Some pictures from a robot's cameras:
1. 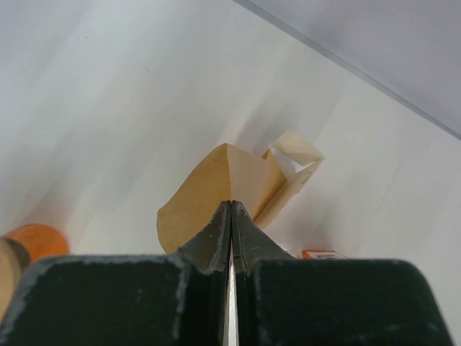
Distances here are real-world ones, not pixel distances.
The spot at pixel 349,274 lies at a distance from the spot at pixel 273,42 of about fifty centimetres.
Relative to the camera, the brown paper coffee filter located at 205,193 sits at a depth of fifteen centimetres.
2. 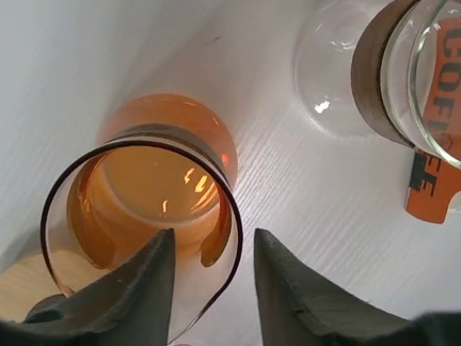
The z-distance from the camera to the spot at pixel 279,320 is nine centimetres.
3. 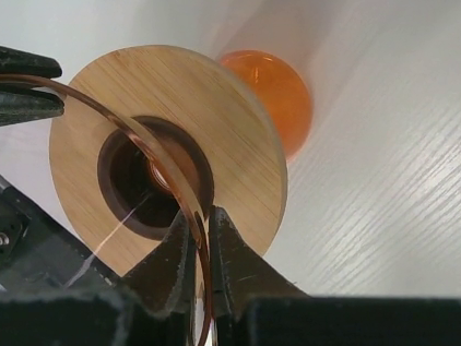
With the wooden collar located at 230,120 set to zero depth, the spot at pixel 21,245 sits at twenty-seven centimetres.
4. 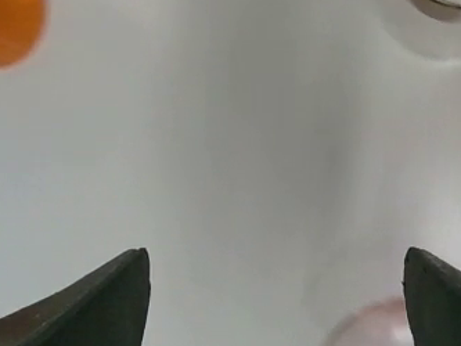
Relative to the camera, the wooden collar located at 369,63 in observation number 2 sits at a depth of seventeen centimetres.
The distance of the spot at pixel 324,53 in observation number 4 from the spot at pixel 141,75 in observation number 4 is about fourteen centimetres.
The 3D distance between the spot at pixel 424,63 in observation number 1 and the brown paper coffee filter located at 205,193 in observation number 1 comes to forty centimetres.
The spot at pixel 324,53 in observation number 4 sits thirty-nine centimetres from the camera.
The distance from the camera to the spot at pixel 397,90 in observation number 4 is thirty-eight centimetres.
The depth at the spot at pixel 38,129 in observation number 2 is twenty-six centimetres.
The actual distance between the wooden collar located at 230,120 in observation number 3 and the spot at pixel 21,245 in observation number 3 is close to thirty-seven centimetres.
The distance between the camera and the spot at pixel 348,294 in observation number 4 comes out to thirty-nine centimetres.
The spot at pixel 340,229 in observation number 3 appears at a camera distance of thirty-three centimetres.
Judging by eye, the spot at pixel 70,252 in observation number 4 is forty-five centimetres from the camera.
